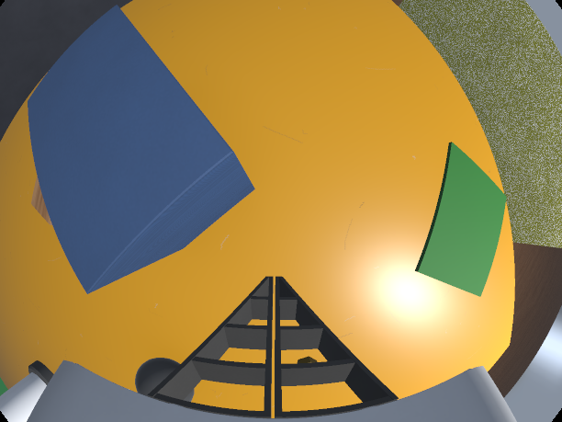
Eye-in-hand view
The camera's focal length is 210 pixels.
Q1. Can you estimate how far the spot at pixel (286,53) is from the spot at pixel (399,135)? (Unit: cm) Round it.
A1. ~9 centimetres

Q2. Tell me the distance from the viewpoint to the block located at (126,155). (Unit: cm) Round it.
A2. ~4 centimetres

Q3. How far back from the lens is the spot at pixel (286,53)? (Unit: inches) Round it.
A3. ~5 inches

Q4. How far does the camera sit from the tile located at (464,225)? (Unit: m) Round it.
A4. ~0.12 metres

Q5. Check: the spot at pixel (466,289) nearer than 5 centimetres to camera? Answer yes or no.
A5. no

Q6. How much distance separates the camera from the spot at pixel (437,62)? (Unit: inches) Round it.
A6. ~5 inches

